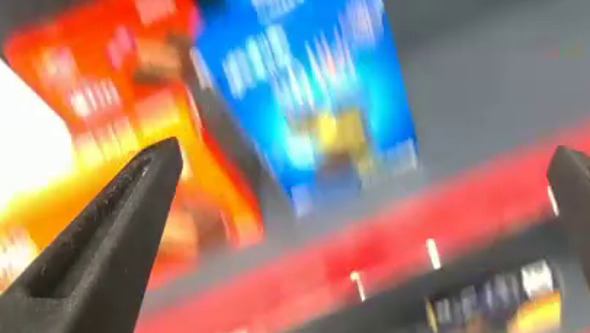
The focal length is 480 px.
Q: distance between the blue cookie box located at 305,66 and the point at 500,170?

0.142 m

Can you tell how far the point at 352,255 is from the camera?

0.300 m

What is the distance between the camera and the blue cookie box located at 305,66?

0.236 m

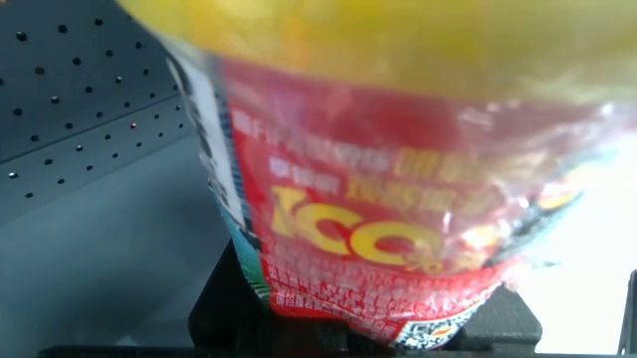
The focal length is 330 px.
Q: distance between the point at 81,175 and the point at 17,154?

0.055 m

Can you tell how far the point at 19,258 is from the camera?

0.257 m

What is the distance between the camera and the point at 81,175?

0.305 m

